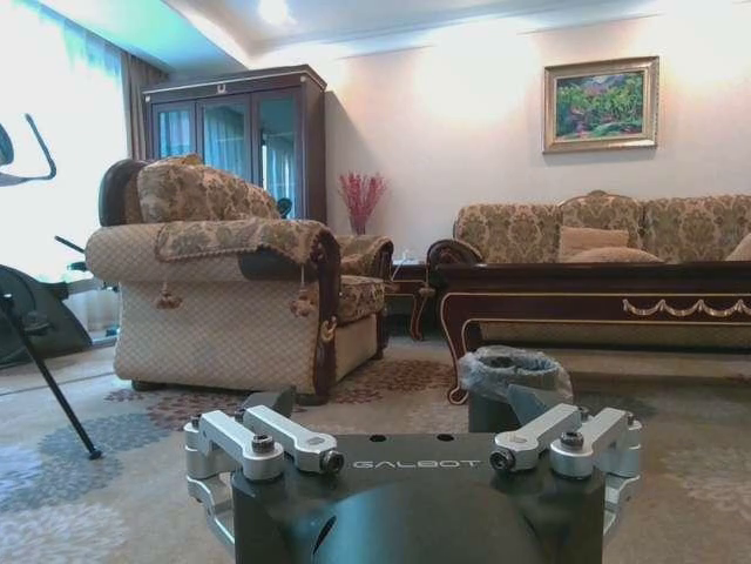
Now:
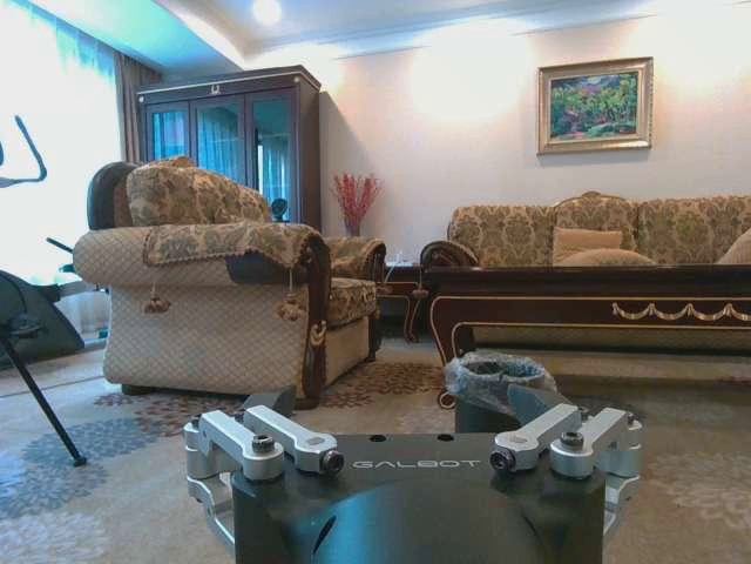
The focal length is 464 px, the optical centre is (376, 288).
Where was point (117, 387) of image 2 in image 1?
[128, 383]
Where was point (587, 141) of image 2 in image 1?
[592, 140]
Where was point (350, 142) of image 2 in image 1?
[355, 142]
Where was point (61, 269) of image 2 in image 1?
[69, 267]
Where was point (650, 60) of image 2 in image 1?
[656, 59]
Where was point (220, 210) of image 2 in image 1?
[229, 208]
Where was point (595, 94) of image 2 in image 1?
[601, 93]
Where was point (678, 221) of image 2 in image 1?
[685, 220]
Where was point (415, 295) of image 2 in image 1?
[422, 293]
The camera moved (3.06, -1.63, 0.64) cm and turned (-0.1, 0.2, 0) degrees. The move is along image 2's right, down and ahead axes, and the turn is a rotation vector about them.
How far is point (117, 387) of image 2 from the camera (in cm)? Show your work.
In image 1: (128, 383)
Lens distortion: small
Corrected for the turn = (128, 383) rotated by (0.1, -0.2, 0) degrees = (126, 382)
Parallax in x = 126 - 117 = 9 px, too small to triangulate
Estimated depth ~ 195.5 cm
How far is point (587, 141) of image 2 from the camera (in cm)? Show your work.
In image 1: (592, 140)
Lens distortion: small
Corrected for the turn = (592, 140) rotated by (0.1, -0.2, 0) degrees = (590, 139)
Parallax in x = 590 - 587 = 3 px, too small to triangulate
Estimated depth ~ 340.3 cm
